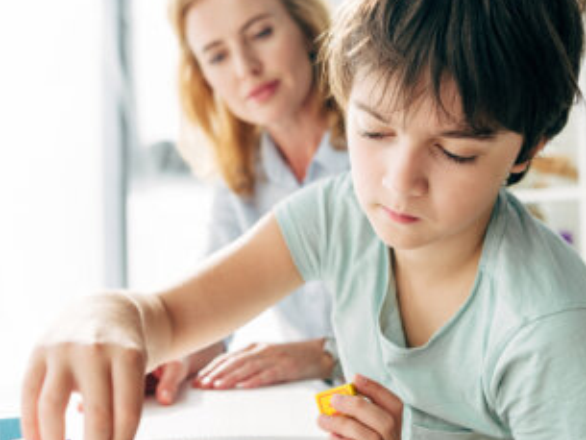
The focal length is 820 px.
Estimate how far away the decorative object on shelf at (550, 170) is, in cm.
268.6
